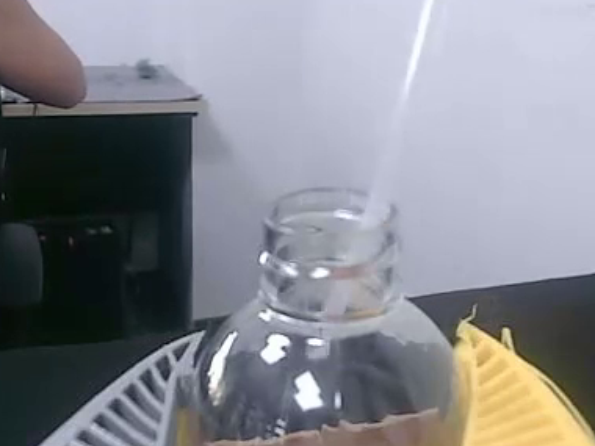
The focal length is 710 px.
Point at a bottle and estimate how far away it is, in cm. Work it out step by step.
Location: (329, 379)
Edges: (190, 397), (459, 397)
Size in pixels = 459 - 190 = 269 px
Real size ≈ 4.2 cm
Depth = focal length * real size / size in pixels = 710 * 4.2 / 269 = 11.1 cm
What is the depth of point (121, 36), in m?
1.951
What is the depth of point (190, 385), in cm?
11.4
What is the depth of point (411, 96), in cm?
131.5
